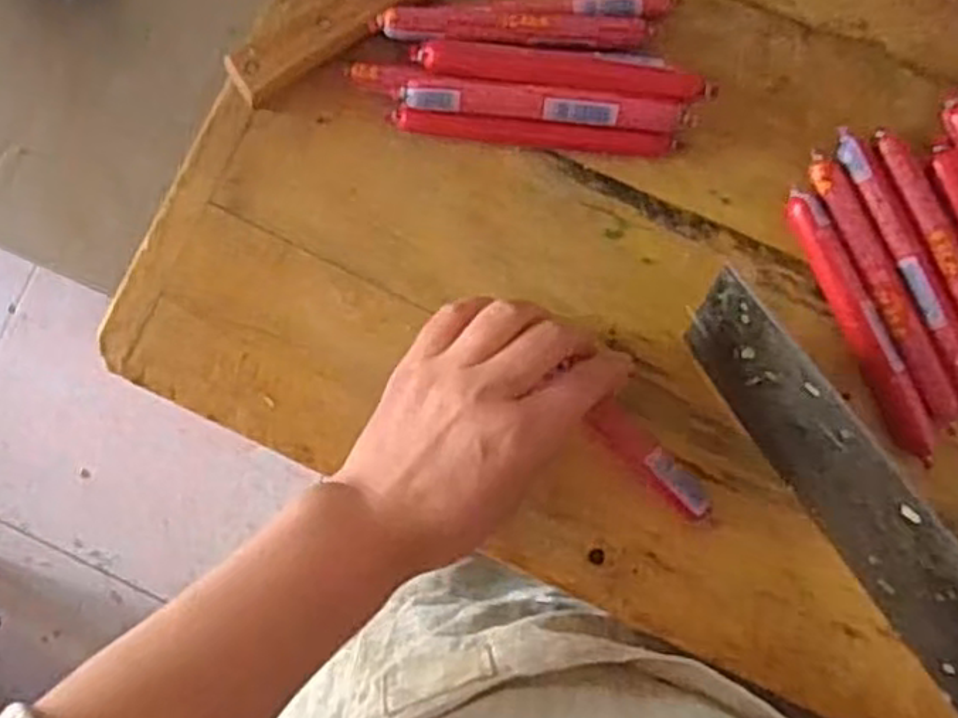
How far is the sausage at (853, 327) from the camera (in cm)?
44.2
